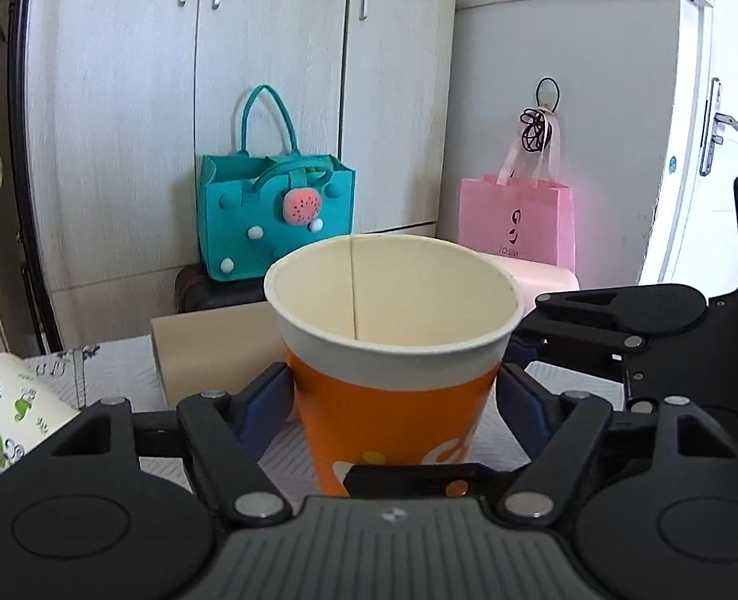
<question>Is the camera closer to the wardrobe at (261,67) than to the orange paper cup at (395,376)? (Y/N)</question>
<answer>N.</answer>
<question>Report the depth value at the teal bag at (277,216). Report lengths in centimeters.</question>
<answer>Approximately 81.2 cm.</answer>
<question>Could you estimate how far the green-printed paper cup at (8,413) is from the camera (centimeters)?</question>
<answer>Approximately 17.3 cm.</answer>
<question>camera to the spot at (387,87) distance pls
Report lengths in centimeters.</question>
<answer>Approximately 105.9 cm.</answer>
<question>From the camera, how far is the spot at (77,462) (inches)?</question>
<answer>Approximately 2.6 in.</answer>
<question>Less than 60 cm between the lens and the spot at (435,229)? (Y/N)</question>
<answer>N.</answer>
